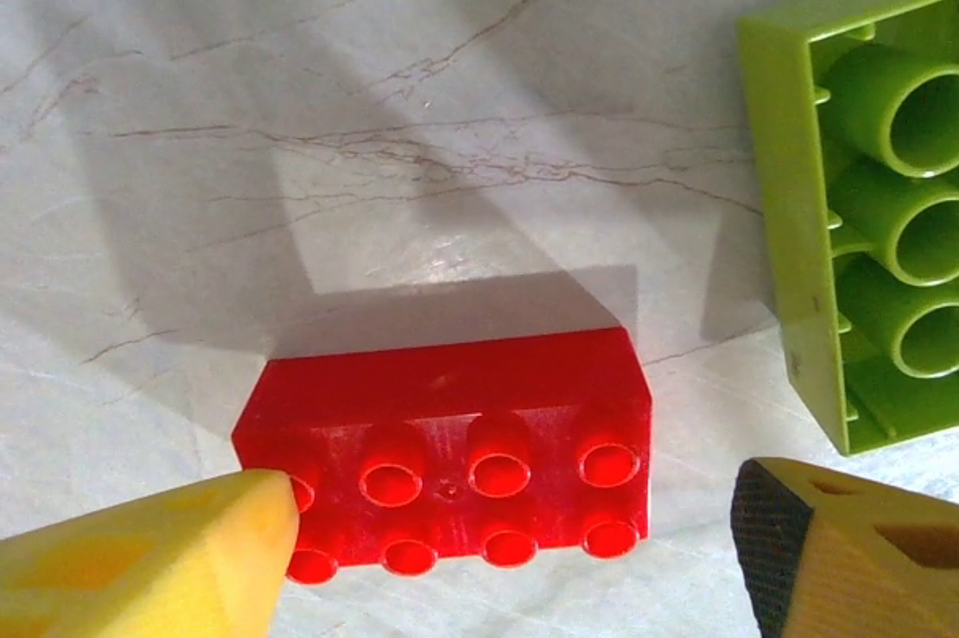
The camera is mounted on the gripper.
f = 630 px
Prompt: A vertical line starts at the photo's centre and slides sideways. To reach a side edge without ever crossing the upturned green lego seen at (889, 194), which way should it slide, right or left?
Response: Left

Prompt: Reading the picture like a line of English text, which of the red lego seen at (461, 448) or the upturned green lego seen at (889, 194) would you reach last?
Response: The upturned green lego

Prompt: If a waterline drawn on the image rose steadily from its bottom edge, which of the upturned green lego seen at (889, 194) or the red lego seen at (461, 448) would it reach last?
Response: The upturned green lego

